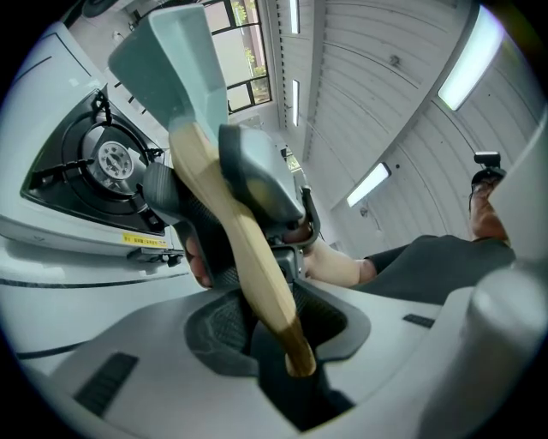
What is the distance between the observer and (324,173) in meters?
3.314

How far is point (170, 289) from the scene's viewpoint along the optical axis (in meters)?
0.227

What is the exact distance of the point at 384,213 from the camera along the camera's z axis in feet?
5.950

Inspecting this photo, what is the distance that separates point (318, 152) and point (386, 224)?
8.024 feet

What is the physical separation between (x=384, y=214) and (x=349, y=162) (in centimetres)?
118.8

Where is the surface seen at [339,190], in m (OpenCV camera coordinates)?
(1.611, -0.696, 2.968)

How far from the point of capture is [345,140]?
2038 mm

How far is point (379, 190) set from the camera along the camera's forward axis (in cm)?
176.4

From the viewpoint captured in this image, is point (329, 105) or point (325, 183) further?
point (325, 183)

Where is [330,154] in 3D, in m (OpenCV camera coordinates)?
(1.318, -1.498, 2.700)

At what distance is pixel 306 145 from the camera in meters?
3.412

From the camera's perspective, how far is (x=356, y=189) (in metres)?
1.916

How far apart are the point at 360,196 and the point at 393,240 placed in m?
0.994

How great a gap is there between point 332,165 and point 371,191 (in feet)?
4.844

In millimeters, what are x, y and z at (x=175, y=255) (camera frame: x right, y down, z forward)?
(-198, 74, 216)

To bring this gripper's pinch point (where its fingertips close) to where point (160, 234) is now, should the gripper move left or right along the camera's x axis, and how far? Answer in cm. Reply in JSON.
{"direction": "left", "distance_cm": 21.0}

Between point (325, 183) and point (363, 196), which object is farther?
point (325, 183)

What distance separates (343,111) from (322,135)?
94.2 cm

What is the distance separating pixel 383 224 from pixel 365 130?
5.250ft

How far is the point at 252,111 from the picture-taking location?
3.311 meters

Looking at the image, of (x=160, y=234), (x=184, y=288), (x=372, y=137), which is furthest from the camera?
(x=372, y=137)

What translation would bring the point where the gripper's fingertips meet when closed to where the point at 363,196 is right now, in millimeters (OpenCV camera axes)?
(1419, -408, 1712)

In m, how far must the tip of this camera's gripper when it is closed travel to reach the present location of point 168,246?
0.216

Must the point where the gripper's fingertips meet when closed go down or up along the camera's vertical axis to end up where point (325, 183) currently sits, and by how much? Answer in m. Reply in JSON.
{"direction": "up", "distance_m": 1.060}

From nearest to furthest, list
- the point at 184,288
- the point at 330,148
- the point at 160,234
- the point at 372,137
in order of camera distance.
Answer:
the point at 160,234, the point at 184,288, the point at 372,137, the point at 330,148

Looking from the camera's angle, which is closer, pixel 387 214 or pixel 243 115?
pixel 387 214

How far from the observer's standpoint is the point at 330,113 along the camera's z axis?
6.604 ft
